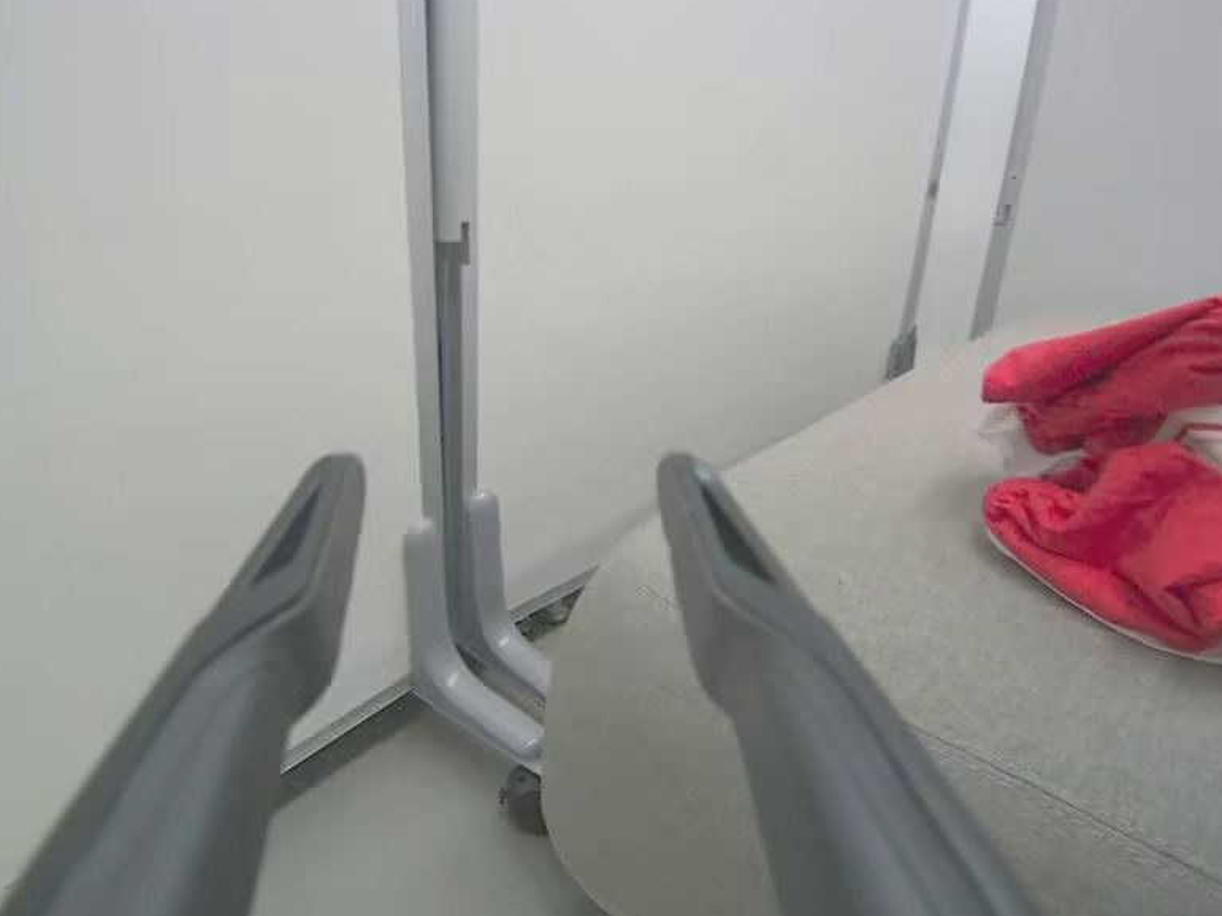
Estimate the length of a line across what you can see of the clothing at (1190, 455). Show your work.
Real size ≈ 16.4 cm
Opposite edges: (1175, 308), (1213, 661)
Apparent size = √((1213 − 1175)² + (661 − 308)²) = 355 px
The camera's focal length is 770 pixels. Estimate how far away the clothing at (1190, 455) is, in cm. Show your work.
Depth = focal length × real size / apparent size = 770 × 16.4 / 355 = 35.6 cm
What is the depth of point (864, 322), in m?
1.375
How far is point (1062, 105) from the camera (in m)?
1.280
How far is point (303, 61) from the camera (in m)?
0.523
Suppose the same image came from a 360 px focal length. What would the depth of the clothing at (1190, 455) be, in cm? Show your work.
Depth = focal length × real size / apparent size = 360 × 16.4 / 355 = 16.6 cm
